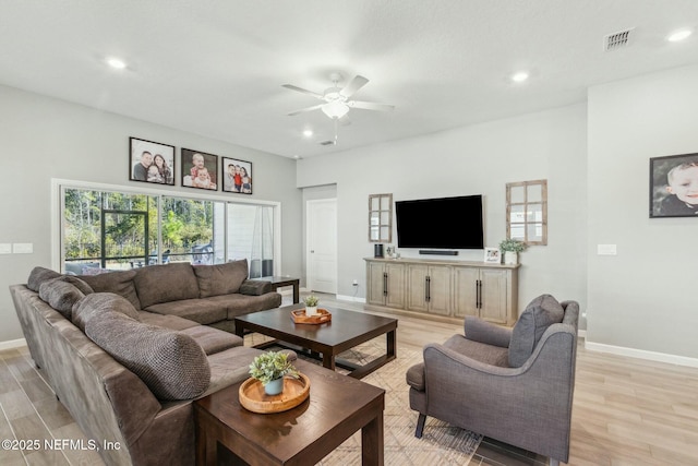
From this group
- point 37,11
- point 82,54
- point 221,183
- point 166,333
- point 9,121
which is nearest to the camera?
point 166,333

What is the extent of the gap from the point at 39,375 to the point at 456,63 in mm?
5037

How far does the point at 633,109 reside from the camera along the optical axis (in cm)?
362

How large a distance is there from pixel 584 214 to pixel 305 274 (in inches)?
213

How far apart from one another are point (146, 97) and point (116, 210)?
1.74 meters

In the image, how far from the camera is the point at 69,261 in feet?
14.4

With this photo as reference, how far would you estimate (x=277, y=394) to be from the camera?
1.49 metres

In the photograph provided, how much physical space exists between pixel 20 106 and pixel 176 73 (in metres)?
2.11

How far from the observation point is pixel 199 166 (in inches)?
226

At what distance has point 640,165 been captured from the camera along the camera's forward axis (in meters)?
3.58

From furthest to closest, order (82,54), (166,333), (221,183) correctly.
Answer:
(221,183) > (82,54) > (166,333)

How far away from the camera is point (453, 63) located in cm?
336

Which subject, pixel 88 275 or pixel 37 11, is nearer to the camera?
pixel 37 11

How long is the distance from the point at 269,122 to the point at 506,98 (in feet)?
11.0

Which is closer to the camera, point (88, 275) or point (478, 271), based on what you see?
point (88, 275)

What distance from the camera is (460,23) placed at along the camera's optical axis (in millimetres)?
2721

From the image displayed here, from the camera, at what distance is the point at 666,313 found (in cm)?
345

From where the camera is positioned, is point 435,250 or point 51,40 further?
point 435,250

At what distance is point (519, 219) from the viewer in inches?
191

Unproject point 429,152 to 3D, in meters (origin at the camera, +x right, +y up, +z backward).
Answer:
(1.39, 1.40, -5.73)

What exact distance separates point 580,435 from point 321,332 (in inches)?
80.4

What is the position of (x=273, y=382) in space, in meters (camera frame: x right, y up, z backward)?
(-0.34, -0.67, -1.48)

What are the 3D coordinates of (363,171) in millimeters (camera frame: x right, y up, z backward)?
(293, 1216, -6578)
